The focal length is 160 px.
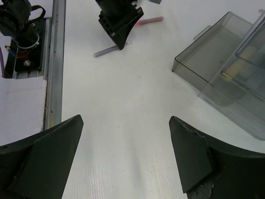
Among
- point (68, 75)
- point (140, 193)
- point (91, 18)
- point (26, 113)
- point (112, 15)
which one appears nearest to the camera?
point (140, 193)

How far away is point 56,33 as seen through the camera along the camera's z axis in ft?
1.70

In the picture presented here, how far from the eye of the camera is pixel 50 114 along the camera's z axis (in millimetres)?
402

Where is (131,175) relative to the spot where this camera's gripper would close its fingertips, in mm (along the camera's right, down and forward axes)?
(4, 135, 186)

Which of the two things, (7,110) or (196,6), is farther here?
(196,6)

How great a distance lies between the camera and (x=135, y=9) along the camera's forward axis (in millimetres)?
367

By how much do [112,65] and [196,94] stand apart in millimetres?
235

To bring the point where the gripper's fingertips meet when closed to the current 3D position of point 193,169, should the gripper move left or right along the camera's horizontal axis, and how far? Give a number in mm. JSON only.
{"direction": "right", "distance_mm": 42}

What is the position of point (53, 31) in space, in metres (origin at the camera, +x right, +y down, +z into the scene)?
(-0.257, -0.228, 0.518)

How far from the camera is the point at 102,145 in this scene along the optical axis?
36.0cm

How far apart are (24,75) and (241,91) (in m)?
0.53

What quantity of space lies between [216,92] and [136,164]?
0.23 meters

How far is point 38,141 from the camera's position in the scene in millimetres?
86

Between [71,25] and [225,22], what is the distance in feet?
1.57

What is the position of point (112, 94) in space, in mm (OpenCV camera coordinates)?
(-51, -18, 413)

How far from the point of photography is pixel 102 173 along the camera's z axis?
1.106 feet

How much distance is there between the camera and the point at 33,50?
467 millimetres

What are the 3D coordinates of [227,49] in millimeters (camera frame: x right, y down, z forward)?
(279, -154, 469)

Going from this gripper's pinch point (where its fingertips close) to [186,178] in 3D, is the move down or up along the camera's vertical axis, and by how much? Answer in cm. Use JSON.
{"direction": "down", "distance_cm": 3.4}

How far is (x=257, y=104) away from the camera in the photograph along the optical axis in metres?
0.30

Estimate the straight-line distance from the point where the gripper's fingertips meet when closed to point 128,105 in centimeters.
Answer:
25.1

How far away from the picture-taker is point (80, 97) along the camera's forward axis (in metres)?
0.41

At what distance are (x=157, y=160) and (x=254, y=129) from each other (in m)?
0.22

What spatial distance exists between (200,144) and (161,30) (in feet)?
1.59

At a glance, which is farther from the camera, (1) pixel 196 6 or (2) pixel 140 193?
(1) pixel 196 6

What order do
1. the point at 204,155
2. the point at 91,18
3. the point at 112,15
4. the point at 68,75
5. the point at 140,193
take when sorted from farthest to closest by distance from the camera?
the point at 91,18 > the point at 68,75 > the point at 112,15 > the point at 140,193 > the point at 204,155

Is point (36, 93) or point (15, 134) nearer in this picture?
point (15, 134)
